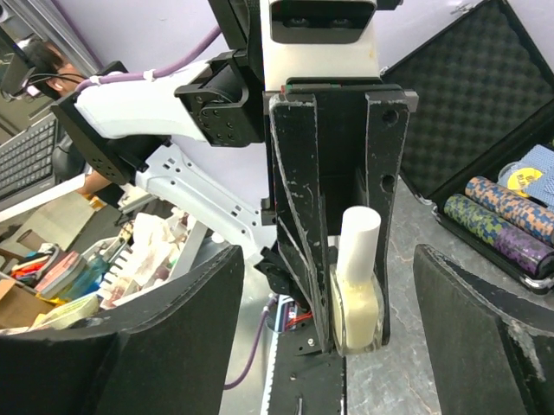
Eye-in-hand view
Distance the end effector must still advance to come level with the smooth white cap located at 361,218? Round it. 1 centimetre
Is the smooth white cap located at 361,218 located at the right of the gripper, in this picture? yes
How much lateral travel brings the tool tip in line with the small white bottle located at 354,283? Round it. 1 centimetre right
